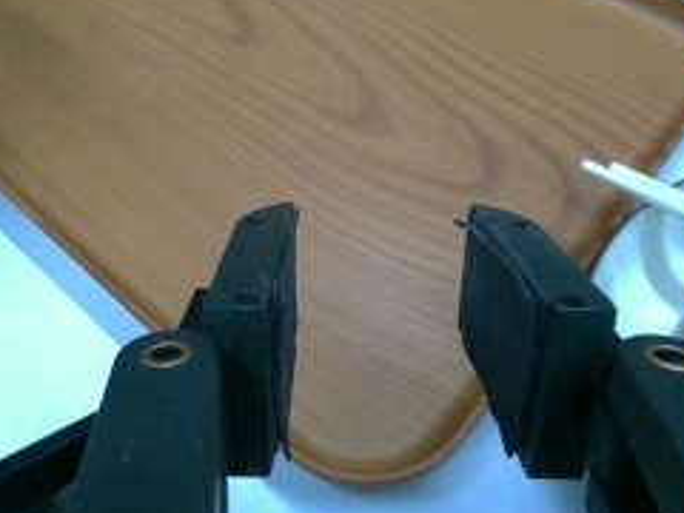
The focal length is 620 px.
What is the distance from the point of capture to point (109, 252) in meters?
0.210

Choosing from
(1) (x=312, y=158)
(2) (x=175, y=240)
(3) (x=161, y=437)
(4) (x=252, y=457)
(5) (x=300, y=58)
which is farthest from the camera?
(5) (x=300, y=58)

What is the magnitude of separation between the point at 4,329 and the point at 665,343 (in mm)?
192

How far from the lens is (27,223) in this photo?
0.218 meters

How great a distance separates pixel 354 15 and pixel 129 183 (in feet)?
0.430

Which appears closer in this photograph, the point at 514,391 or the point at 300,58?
the point at 514,391

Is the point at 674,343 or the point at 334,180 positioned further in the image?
the point at 334,180

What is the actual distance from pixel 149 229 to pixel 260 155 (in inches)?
1.99

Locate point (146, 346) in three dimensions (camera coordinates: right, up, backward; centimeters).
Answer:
(-2.3, -1.1, -7.3)

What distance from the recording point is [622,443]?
0.070 meters

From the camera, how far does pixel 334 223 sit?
0.219m

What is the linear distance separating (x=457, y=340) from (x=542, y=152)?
8.9 centimetres

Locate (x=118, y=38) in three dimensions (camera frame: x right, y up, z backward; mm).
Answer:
(-100, 97, -269)

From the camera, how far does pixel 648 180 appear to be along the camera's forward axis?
188 millimetres

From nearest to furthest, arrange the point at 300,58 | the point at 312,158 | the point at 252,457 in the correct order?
the point at 252,457
the point at 312,158
the point at 300,58

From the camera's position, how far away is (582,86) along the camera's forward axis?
25.9 cm

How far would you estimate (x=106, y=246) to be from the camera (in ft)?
0.693

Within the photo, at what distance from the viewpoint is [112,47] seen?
266mm

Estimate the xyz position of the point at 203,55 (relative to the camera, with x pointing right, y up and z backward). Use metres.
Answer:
(-0.060, 0.087, -0.264)

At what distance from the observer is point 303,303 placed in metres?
0.202

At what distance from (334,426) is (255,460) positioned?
0.336ft

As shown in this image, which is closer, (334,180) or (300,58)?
(334,180)

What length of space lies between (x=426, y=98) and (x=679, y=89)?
0.107m
